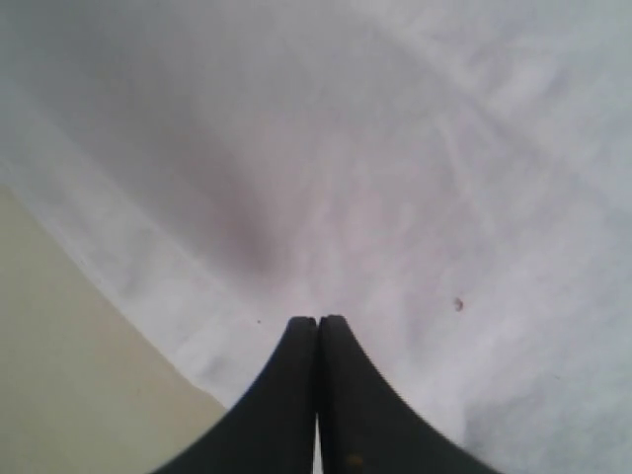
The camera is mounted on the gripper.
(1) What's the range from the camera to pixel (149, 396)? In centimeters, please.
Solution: ~20.1 cm.
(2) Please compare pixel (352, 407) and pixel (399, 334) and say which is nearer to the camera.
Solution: Pixel (352, 407).
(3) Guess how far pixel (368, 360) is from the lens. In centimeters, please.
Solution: ~9.4 cm.
